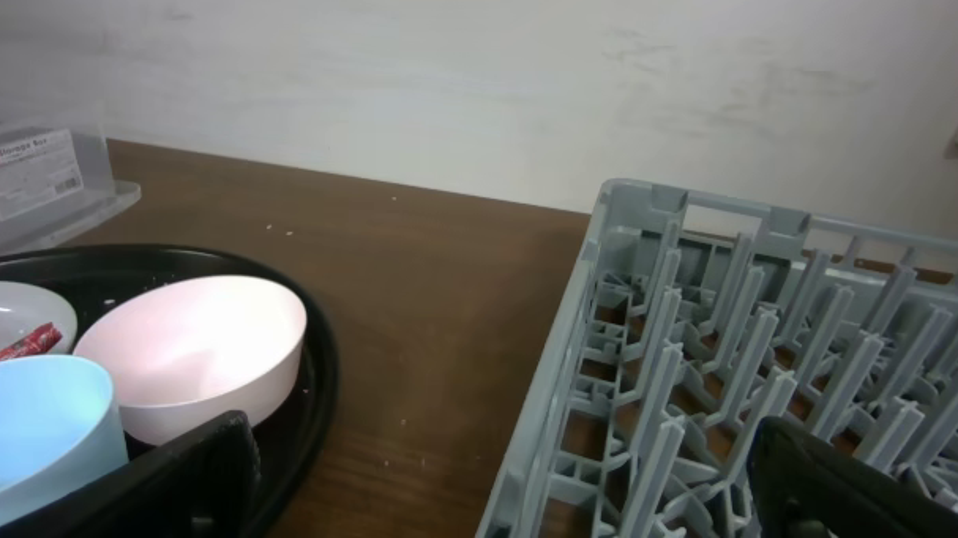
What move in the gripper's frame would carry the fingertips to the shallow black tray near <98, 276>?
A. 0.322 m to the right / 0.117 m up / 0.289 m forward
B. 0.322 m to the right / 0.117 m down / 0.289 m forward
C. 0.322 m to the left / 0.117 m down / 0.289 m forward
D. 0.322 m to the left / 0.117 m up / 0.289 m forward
C. 0.322 m to the left / 0.117 m down / 0.289 m forward
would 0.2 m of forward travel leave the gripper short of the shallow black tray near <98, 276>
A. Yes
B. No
A. Yes
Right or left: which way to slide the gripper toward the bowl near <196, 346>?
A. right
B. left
B. left
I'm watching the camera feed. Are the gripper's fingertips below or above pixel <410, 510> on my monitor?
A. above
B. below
A. above
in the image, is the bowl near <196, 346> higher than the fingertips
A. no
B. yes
B. yes
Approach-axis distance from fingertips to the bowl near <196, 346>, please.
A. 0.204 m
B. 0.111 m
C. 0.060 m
A. 0.204 m
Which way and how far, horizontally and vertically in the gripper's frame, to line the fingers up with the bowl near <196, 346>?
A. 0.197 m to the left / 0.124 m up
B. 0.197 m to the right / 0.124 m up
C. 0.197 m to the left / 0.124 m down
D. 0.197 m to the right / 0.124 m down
C. 0.197 m to the left / 0.124 m down
